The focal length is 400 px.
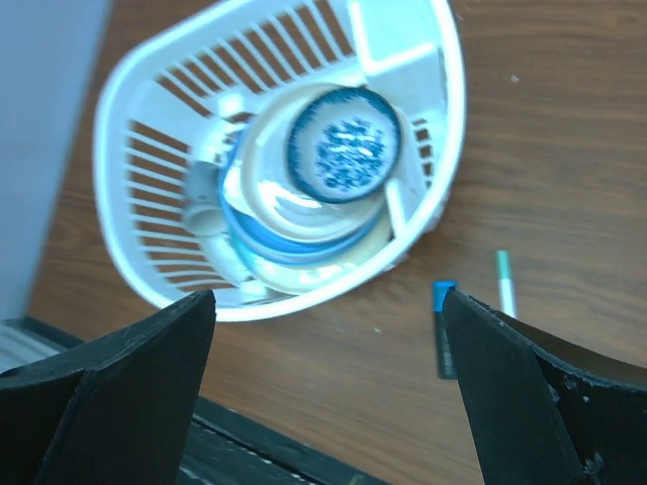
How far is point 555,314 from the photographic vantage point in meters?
0.40

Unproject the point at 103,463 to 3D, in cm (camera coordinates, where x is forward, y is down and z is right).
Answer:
(7.8, 4.2, -4.5)

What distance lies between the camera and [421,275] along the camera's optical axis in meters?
0.46

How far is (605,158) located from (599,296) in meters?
0.14

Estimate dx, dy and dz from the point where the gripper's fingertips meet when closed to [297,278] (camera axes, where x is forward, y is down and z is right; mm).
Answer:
(317, 17, -38)

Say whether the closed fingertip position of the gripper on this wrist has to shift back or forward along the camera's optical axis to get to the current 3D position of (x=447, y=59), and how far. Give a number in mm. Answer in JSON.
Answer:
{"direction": "forward", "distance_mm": 165}

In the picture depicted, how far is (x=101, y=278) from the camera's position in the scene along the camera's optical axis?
664 millimetres

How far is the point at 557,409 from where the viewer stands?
0.246 ft

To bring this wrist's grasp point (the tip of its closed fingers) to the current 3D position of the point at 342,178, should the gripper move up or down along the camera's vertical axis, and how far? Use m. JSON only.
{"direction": "up", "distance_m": 0.094}

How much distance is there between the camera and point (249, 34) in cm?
51.7

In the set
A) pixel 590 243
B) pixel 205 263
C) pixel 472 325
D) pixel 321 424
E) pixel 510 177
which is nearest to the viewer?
pixel 472 325

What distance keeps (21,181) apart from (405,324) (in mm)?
730

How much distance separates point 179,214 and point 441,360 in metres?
0.39

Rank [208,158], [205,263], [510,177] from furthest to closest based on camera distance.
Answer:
1. [208,158]
2. [205,263]
3. [510,177]

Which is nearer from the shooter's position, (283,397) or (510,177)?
(510,177)

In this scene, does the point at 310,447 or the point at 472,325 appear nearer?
the point at 472,325

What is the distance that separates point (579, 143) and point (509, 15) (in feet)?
0.58

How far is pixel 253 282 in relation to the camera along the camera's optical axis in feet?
1.61

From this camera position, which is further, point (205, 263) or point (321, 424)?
point (205, 263)

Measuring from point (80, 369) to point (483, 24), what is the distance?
0.54 metres

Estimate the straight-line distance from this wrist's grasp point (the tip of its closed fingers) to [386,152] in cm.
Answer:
29.3

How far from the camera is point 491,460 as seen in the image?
105 mm

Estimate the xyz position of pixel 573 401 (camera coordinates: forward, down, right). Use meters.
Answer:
(0.070, 0.027, 0.043)

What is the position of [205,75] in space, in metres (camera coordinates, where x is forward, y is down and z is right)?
(0.527, -0.232, -0.168)

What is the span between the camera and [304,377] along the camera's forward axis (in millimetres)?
500

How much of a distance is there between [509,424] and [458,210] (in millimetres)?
382

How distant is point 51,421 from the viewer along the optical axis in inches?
2.47
